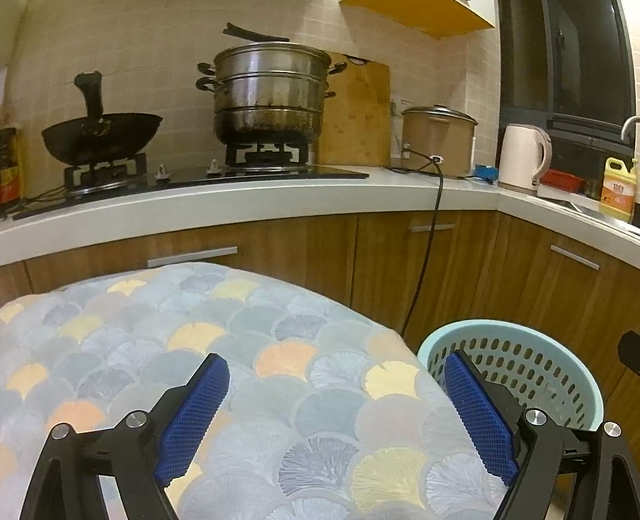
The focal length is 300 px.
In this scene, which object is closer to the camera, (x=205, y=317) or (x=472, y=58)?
(x=205, y=317)

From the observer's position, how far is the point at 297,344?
0.27 metres

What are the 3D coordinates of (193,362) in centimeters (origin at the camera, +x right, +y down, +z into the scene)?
(-11.2, 8.8, 23.9)

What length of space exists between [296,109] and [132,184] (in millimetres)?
390

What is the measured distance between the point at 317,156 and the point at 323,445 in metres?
0.98

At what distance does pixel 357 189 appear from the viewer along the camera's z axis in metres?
0.52

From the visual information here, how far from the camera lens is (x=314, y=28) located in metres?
0.88

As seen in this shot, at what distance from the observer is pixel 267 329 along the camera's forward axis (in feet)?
0.95

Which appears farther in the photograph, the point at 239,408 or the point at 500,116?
the point at 500,116

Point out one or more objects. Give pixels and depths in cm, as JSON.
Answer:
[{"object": "fan-patterned cloth", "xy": [150, 343], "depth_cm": 25.3}, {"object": "black wok", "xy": [101, 133], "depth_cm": 43.3}, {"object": "wooden cutting board", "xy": [362, 112], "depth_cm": 104.6}, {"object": "stacked steel steamer pot", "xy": [270, 92], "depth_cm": 59.6}, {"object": "light blue perforated basket", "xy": [579, 392], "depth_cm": 27.2}]

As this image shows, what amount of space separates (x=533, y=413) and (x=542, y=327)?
77.4 cm

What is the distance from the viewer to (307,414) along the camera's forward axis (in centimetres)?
19.8

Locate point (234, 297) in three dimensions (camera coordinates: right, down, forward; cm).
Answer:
(-9.9, 4.3, 33.7)

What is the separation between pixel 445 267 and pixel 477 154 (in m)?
0.78

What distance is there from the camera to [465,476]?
0.472 ft

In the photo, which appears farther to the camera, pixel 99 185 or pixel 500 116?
pixel 500 116

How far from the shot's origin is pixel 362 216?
556 mm

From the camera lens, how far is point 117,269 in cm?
38.7
